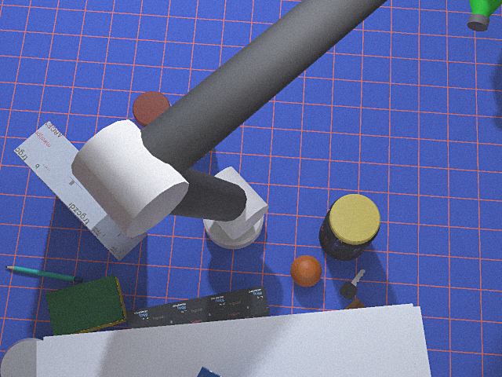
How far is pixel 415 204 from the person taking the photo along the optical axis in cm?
110.4

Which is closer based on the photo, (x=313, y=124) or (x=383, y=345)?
(x=383, y=345)

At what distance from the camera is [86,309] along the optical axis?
1.014 metres

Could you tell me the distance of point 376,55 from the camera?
117.8cm

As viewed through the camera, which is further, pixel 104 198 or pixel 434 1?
pixel 434 1

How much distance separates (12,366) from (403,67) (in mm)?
778

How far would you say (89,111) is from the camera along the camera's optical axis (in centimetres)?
114.3

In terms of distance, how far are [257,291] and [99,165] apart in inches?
17.35

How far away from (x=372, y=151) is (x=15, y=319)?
618 millimetres

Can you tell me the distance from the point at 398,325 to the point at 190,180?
0.856 feet

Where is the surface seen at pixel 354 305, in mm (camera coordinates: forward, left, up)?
(1030, -155, -174)

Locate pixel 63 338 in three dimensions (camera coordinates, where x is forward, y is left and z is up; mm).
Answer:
(702, 190, -152)

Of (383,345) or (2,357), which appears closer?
(383,345)

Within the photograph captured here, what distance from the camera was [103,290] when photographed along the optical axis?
102.2 cm

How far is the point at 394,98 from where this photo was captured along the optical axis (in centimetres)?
115.5

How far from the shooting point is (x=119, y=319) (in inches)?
39.76

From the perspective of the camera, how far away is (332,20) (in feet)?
2.206
